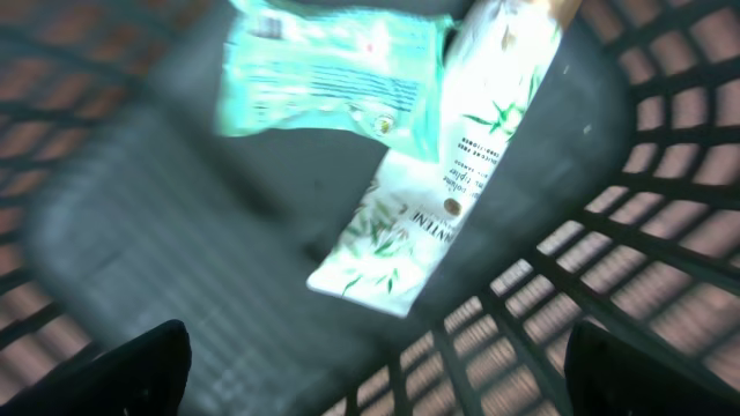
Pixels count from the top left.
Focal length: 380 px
Question: How far away from the fingertips is the white leaf-printed pack at (397,237)?
Answer: 0.116 meters.

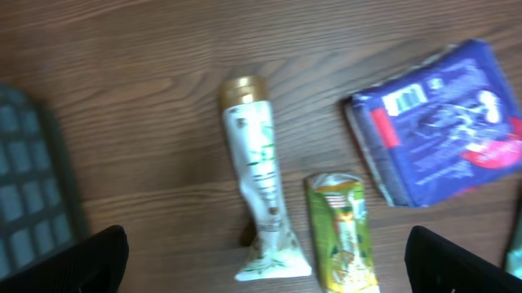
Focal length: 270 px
Question: How far away from the fingertips is the gold cap at (243,89)?
Answer: 0.176 meters.

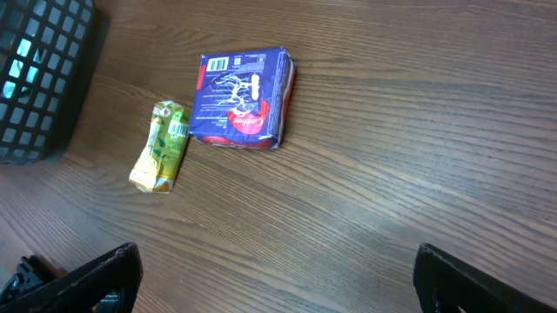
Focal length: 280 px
Question: How far away from the fingertips is the packet at (153,173)?
Answer: 0.354 meters.

